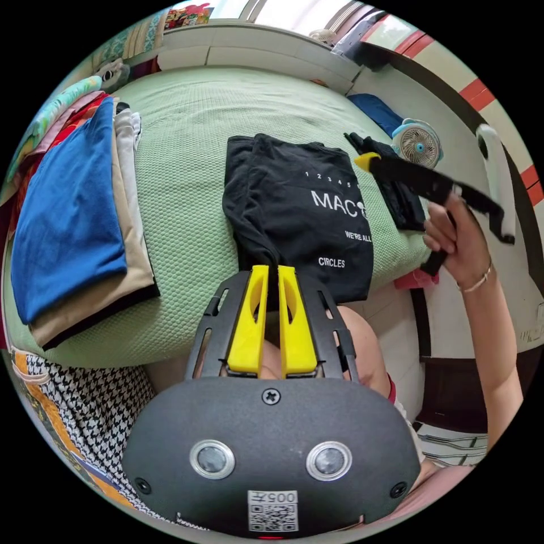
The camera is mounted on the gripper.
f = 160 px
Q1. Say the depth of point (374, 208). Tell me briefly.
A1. The camera is 36.5 centimeters from point (374, 208).

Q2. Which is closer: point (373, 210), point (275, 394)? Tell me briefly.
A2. That's point (275, 394).

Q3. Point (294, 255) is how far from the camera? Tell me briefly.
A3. I'd say 26.6 centimeters.

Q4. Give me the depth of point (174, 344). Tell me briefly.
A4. About 21.1 centimeters.

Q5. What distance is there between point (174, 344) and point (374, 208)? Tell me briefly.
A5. Somewhere around 54.9 centimeters.

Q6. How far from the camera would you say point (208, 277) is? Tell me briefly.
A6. I'd estimate 23.1 centimeters.

